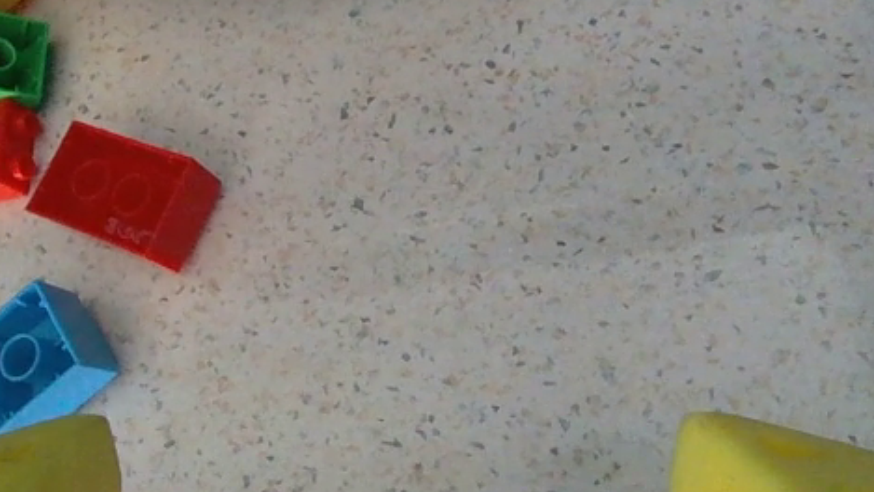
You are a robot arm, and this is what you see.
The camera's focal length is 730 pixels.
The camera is 20 cm above the counter.
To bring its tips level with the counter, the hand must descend 10 cm.
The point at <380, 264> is 0 cm above the counter.
